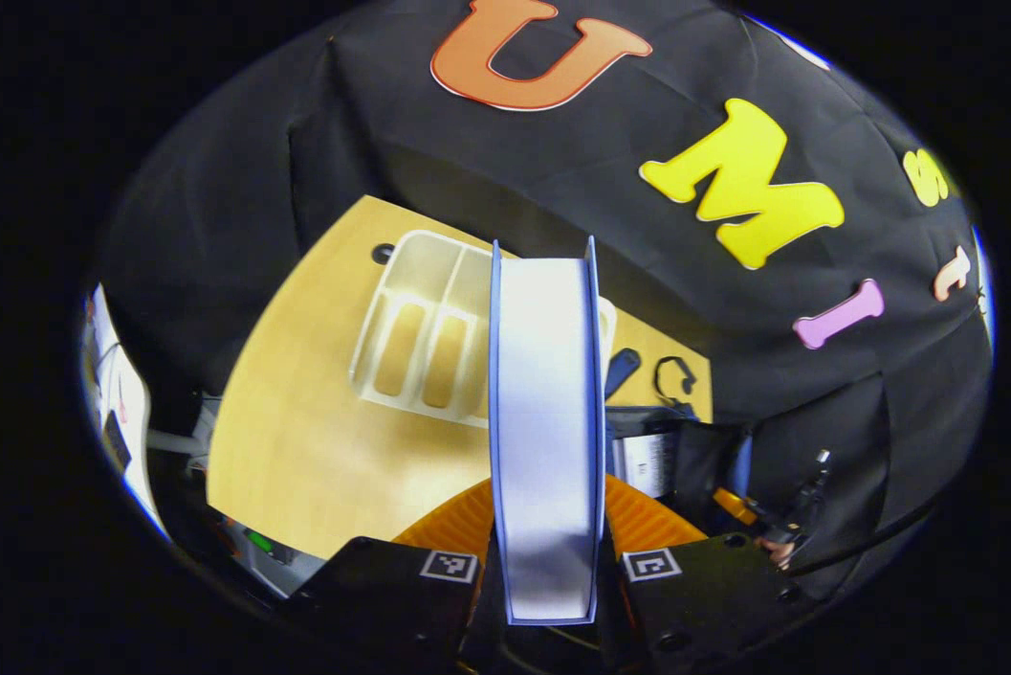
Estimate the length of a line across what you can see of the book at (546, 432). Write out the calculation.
Physical size ≈ 4.1 cm
Edge pixels: (490, 435), (604, 430)
Size in the image = √((604 - 490)² + (435 - 430)²) = 114 px
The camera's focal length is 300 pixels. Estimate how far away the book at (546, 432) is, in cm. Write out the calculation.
Depth = focal length · physical size / size in the image = 300 · 4.1 / 114 = 10.8 cm
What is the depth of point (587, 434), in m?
0.104
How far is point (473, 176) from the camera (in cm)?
44.5
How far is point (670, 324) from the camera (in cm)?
74.9
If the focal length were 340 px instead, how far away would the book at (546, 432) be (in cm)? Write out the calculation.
Depth = focal length · physical size / size in the image = 340 · 4.1 / 114 = 12.2 cm
